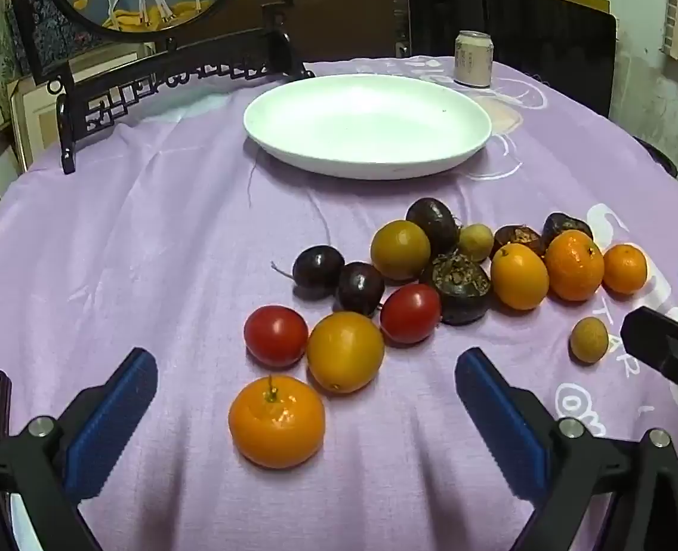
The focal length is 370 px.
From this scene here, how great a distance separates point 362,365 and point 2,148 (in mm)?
1581

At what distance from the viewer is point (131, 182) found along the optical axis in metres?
0.32

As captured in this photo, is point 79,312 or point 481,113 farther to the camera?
point 481,113

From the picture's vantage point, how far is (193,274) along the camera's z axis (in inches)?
9.03

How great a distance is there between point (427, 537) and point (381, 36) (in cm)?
129.3

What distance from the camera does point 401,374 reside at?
0.590ft

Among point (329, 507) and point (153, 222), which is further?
point (153, 222)

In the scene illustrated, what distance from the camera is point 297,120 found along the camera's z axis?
0.39 meters

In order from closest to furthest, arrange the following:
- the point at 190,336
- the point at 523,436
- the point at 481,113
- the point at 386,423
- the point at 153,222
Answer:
the point at 523,436 < the point at 386,423 < the point at 190,336 < the point at 153,222 < the point at 481,113

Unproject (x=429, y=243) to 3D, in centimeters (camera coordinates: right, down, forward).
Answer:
(5.5, -1.9, 21.9)

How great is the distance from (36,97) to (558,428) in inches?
60.93

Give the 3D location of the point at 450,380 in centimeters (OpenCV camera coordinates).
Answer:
(5.7, 5.4, 17.5)

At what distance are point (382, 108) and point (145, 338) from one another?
0.37 metres

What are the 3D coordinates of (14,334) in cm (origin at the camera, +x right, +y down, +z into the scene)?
(-23.1, 5.0, 18.6)

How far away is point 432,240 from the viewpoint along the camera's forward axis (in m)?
0.22

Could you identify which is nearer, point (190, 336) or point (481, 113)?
point (190, 336)

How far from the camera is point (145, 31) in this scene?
365 mm

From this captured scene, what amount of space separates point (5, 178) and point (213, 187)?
4.509ft

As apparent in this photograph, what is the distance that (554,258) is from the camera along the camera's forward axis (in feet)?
0.66

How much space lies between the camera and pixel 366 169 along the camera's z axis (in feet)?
0.88

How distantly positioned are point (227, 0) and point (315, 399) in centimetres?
53.4

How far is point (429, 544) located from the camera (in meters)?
0.12

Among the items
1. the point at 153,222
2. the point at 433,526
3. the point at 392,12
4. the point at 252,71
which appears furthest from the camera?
the point at 392,12
